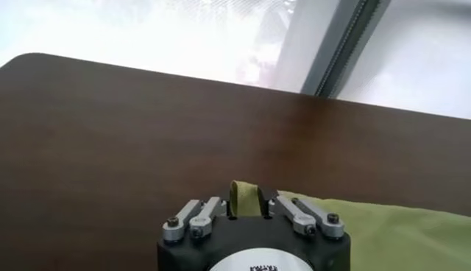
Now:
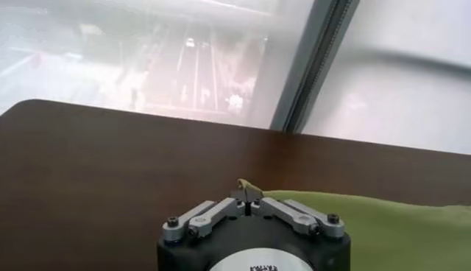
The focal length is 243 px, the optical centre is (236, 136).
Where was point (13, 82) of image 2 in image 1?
[16, 35]
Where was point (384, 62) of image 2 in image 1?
[450, 12]
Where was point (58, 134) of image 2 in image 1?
[61, 93]
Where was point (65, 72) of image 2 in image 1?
[70, 24]
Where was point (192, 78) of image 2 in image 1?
[213, 32]
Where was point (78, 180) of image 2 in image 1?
[83, 146]
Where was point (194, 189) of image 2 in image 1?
[219, 161]
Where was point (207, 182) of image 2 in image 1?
[235, 153]
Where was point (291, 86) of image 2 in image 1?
[329, 43]
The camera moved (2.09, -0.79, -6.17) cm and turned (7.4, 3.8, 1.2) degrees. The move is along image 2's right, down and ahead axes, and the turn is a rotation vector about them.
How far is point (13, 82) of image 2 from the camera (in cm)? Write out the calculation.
Same point in image 1: (16, 35)
Lens distortion: small
With the camera's turn undone = (16, 35) rotated by (-7.4, -3.8, -1.2) degrees = (-6, 70)
Shift in x = -6 - 13 = -19 px
Pixels from centre = -6 - 236 = -242 px
Depth = (focal length * move right - pixels from centre * move ahead) / shift = (243 * 2.09 - (-242) * (-6.17)) / (-19) = (507.87 - 1493.14) / (-19) = -985.27 / (-19) = 51.9 cm
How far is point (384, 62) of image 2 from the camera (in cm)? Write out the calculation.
Same point in image 1: (450, 12)
Lens distortion: small
With the camera's turn undone = (450, 12) rotated by (-7.4, -3.8, -1.2) degrees = (411, 51)
Shift in x = 411 - 384 = 27 px
Pixels from centre = 411 - 236 = 175 px
Depth = (focal length * move right - pixels from centre * move ahead) / shift = (243 * 2.09 - 175 * (-6.17)) / 27 = (507.87 - (-1079.75)) / 27 = 1587.62 / 27 = 58.8 cm
